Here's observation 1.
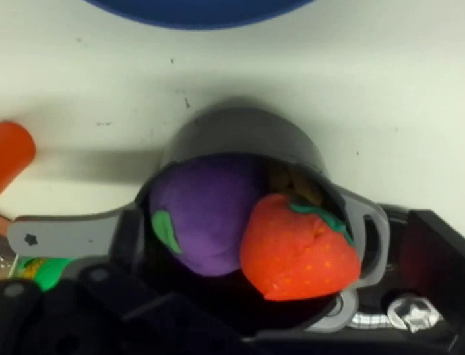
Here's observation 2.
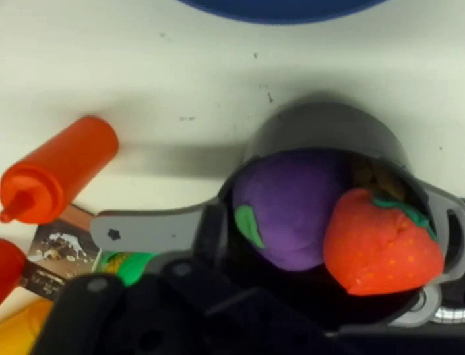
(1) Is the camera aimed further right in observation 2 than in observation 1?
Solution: No
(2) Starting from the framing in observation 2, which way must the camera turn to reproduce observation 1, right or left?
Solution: Right
